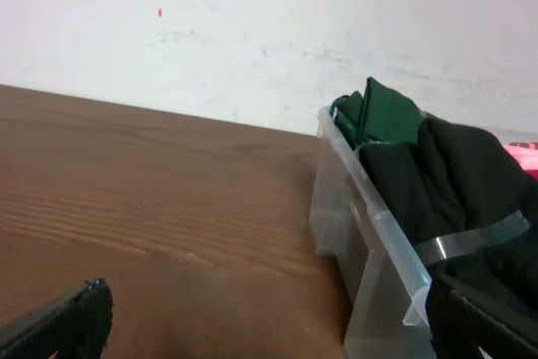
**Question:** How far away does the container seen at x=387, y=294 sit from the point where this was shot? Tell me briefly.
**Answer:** The scene depth at the container is 201 mm.

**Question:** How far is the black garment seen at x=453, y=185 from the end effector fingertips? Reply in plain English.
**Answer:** Straight-line range from the fingertips to the black garment seen at x=453, y=185: 156 mm.

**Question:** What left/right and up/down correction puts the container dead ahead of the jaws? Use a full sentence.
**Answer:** The planar move that aligns the end effector with the container is 78 mm right and 81 mm down.

